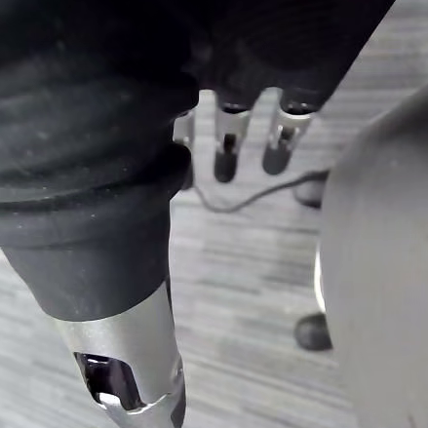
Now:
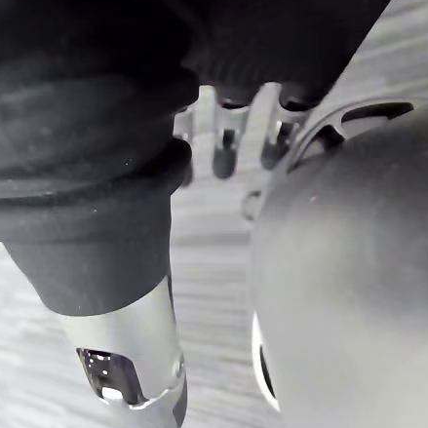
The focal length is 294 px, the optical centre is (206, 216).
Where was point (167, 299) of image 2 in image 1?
on the gripper
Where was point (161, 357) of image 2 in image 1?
on the gripper
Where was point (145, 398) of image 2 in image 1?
on the gripper
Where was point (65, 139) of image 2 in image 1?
on the gripper
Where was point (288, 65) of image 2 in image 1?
on the gripper
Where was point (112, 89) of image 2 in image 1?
on the gripper
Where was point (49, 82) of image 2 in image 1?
on the gripper
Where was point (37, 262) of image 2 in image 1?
on the gripper
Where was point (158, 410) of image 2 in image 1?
on the gripper
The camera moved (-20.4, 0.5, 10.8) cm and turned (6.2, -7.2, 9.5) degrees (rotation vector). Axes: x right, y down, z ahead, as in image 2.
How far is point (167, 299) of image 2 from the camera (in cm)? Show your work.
Match in image 1: it moves with the camera, so can't triangulate
Depth ≈ 8.0 cm
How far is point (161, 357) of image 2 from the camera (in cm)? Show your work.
Match in image 1: it moves with the camera, so can't triangulate
Depth ≈ 8.1 cm
